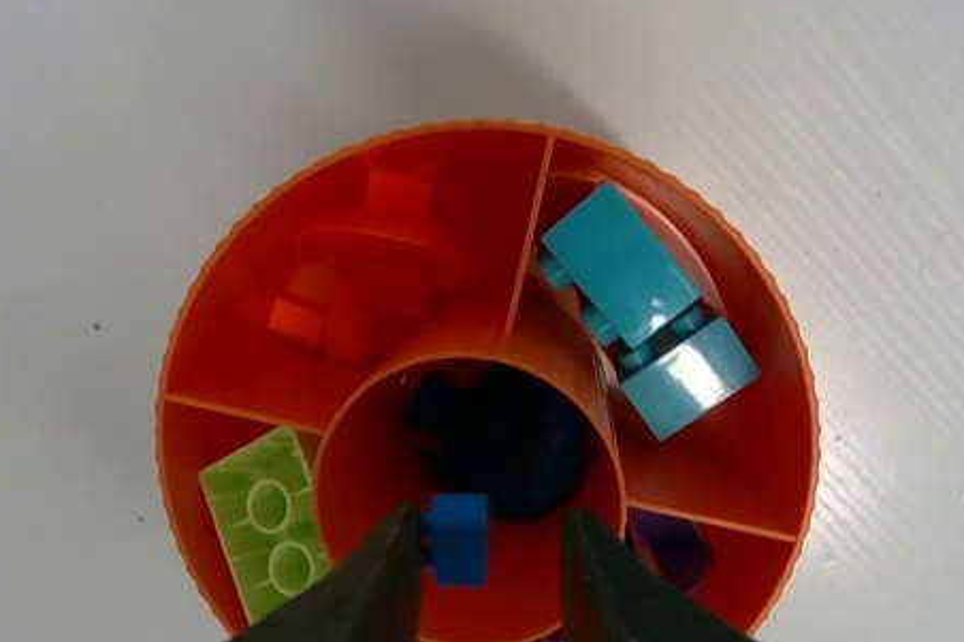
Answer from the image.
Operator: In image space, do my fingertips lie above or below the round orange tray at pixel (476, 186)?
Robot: below
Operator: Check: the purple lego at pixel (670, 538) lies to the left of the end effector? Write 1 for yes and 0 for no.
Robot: 0
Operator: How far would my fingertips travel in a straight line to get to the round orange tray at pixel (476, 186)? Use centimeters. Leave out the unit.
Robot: 8.1
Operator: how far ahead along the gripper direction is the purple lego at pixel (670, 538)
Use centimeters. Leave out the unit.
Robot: 3.8
